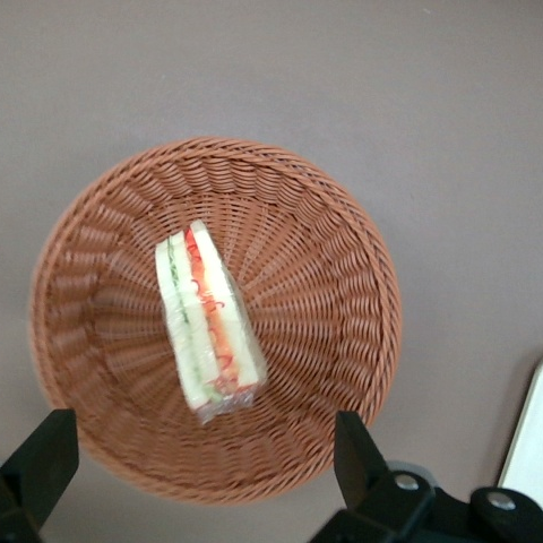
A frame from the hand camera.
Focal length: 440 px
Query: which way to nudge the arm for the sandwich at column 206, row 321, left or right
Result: left
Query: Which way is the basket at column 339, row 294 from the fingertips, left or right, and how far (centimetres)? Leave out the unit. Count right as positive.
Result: 10.0
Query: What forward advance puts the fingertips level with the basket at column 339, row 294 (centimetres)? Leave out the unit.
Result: 22.5
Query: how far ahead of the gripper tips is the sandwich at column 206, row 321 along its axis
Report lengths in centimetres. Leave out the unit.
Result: 13.0
